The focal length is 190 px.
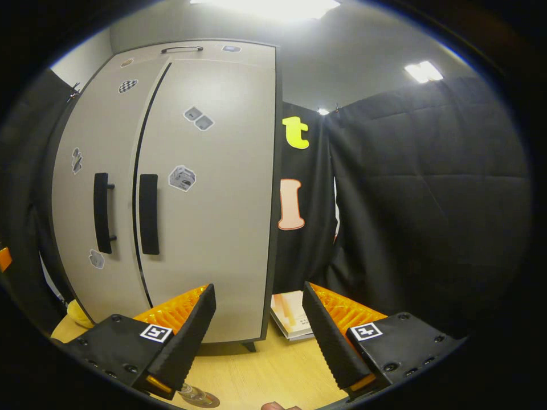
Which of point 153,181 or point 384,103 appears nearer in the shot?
point 153,181

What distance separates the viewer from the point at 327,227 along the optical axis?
107.1 cm

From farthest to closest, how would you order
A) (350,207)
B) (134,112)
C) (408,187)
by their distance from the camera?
(350,207) → (408,187) → (134,112)

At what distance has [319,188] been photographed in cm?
110.0

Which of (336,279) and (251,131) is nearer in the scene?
(251,131)

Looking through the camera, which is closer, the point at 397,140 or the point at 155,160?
the point at 155,160

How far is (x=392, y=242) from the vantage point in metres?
0.702

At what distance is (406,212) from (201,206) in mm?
795

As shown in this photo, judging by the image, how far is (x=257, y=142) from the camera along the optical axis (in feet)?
1.015

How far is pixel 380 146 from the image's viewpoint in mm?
771

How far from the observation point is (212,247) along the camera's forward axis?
0.921 ft

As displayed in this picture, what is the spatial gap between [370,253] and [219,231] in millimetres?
811

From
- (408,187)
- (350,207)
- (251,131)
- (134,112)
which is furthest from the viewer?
(350,207)

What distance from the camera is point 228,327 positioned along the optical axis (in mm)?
302

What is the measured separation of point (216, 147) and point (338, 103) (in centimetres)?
127.4

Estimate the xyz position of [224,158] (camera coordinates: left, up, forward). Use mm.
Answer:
(80, 88, 280)

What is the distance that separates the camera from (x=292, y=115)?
109.8 centimetres

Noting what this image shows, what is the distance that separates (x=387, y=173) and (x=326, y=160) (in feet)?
1.532

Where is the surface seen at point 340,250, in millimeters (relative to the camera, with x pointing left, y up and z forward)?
(-424, -321, 1050)

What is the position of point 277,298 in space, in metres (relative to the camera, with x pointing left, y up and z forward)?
(-0.025, -0.434, 0.657)

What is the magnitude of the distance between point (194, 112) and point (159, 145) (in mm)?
86

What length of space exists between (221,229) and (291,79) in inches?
53.44

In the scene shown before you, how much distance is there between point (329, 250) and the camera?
1.069 m
